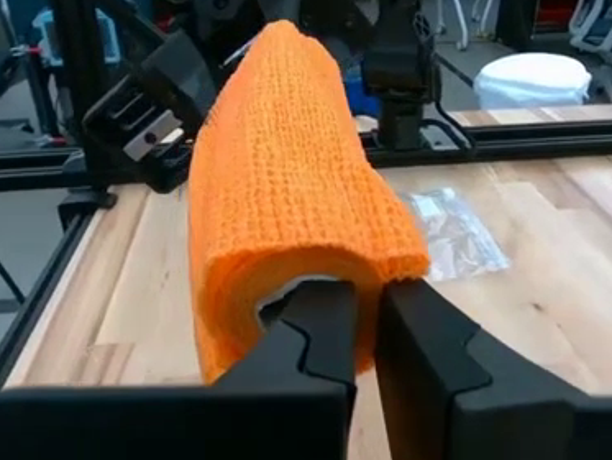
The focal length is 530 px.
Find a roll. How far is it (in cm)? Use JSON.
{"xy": [301, 216], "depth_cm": 9.1}
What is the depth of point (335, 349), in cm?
6.7
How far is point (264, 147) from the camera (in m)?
0.108
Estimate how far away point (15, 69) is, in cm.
249.8
